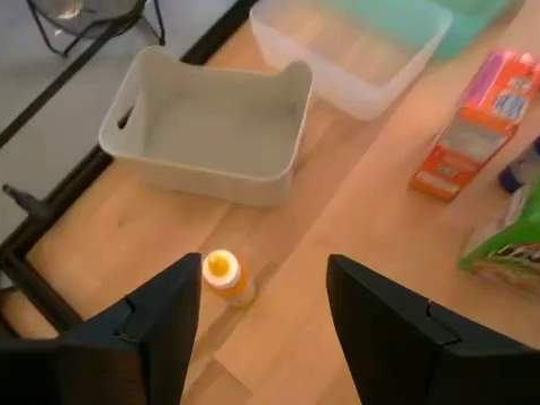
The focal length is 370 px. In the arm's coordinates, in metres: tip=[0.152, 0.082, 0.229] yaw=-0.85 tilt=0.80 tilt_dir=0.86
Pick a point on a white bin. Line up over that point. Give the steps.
White bin: at (207, 140)
Spot straight below the gripper: (280, 342)
Gap right in the picture ≈ -0.072 m
Gap up in the picture ≈ 0.226 m
Picture right, in the arm's axes = (cos(yaw), sin(yaw)) = (cos(-0.85), sin(-0.85)) = (0.660, -0.751)
Picture up, in the arm's axes = (-sin(yaw), cos(yaw)) = (0.751, 0.660)
Move = gap right · picture right + gap up · picture up = -0.072 · (0.660, -0.751) + 0.226 · (0.751, 0.660) = (0.122, 0.203) m
Target = tip + move = (0.152, 0.082) + (0.122, 0.203) = (0.274, 0.285) m
Distance to move = √(0.122² + 0.203²) = 0.237 m
Lined up to begin with (within 0.02 m)? 0.237 ≥ 0.02, so no
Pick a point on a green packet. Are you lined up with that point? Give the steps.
Green packet: at (524, 251)
Spot straight below the gripper: (280, 342)
Gap right in the picture ≈ 0.177 m
Gap up in the picture ≈ 0.050 m
Picture right, in the arm's axes = (cos(yaw), sin(yaw)) = (cos(-0.85), sin(-0.85)) = (0.660, -0.751)
Picture up, in the arm's axes = (-sin(yaw), cos(yaw)) = (0.751, 0.660)
Move = gap right · picture right + gap up · picture up = 0.177 · (0.660, -0.751) + 0.050 · (0.751, 0.660) = (0.154, -0.100) m
Target = tip + move = (0.152, 0.082) + (0.154, -0.100) = (0.306, -0.018) m
Distance to move = √(0.154² + (-0.100)²) = 0.184 m
Lined up (within 0.02 m)? 0.184 ≥ 0.02, so no
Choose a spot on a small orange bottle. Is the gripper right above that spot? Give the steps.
Small orange bottle: at (227, 277)
Spot straight below the gripper: (280, 342)
Gap right in the picture ≈ -0.035 m
Gap up in the picture ≈ 0.037 m
Picture right, in the arm's axes = (cos(yaw), sin(yaw)) = (cos(-0.85), sin(-0.85)) = (0.660, -0.751)
Picture up, in the arm's axes = (-sin(yaw), cos(yaw)) = (0.751, 0.660)
Move = gap right · picture right + gap up · picture up = -0.035 · (0.660, -0.751) + 0.037 · (0.751, 0.660) = (0.005, 0.051) m
Target = tip + move = (0.152, 0.082) + (0.005, 0.051) = (0.157, 0.133) m
Distance to move = √(0.005² + 0.051²) = 0.051 m
Lined up (within 0.02 m)? 0.051 ≥ 0.02, so no
